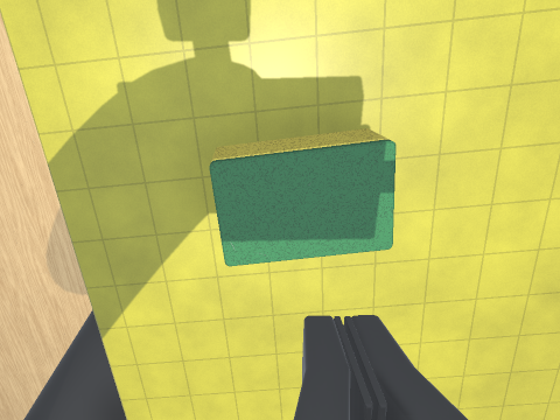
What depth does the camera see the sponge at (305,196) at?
approx. 19.0cm
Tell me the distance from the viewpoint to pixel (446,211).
approx. 24.7cm
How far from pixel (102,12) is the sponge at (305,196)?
approx. 14.6cm
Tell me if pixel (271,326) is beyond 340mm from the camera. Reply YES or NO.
NO
